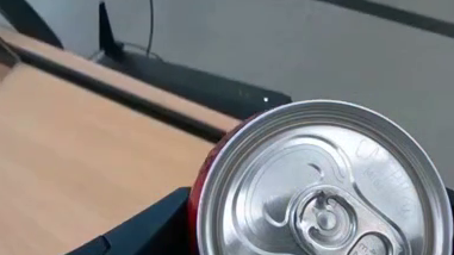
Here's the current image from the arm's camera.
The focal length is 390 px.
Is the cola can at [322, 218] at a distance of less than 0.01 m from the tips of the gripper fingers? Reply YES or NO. NO
